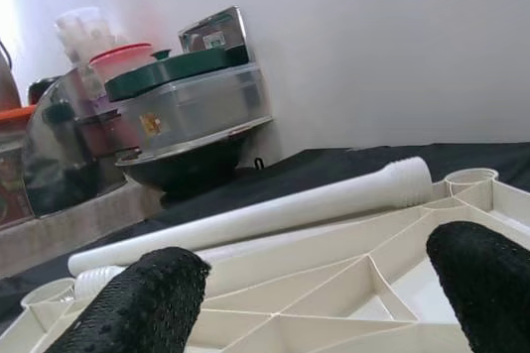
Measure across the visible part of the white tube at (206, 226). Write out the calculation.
Physical size ≈ 39.6 cm
Edges: (70, 257), (430, 177)
Apparent size = √((430 - 70)² + (257 - 177)²) = 369 px
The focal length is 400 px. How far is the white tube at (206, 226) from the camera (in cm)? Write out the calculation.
Distance from the camera = focal length · physical size / apparent size = 400 · 39.6 / 369 = 42.9 cm
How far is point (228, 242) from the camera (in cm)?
44.6
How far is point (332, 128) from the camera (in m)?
0.902
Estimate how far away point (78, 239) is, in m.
1.042
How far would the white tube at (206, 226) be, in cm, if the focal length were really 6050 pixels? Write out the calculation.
Distance from the camera = focal length · physical size / apparent size = 6050 · 39.6 / 369 = 649.3 cm
